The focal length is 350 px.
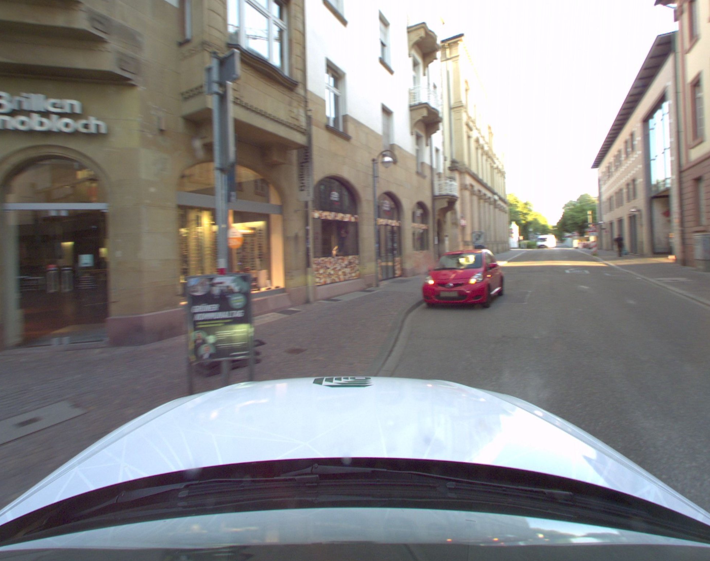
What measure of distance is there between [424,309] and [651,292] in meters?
7.05

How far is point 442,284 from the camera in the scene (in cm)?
906

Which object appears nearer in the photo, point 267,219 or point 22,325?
point 22,325

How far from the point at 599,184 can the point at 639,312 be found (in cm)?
5242

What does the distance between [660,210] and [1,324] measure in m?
33.2

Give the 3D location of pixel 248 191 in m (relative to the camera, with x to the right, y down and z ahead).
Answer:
(-3.06, -2.51, 9.78)

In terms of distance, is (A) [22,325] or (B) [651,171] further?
(B) [651,171]

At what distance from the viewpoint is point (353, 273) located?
12.3 m

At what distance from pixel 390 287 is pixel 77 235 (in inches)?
723

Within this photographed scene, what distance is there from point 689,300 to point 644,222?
70.2 ft

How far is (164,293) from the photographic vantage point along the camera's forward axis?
6.00 m

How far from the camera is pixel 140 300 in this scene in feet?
18.6

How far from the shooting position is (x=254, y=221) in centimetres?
979

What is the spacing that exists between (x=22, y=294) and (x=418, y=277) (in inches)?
540

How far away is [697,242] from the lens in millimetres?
15707

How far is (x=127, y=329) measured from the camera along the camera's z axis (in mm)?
5640

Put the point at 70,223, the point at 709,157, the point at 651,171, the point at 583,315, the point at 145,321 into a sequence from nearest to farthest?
1. the point at 145,321
2. the point at 583,315
3. the point at 709,157
4. the point at 70,223
5. the point at 651,171

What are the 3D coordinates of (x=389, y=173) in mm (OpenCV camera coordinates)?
(1406, -4427, 14467)

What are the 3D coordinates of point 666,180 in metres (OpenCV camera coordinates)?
(18.38, -5.91, 21.38)

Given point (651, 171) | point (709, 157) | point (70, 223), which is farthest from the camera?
point (651, 171)

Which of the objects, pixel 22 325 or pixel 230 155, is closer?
pixel 230 155

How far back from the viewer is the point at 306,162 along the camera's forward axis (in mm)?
8843

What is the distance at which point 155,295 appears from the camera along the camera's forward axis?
5.85m
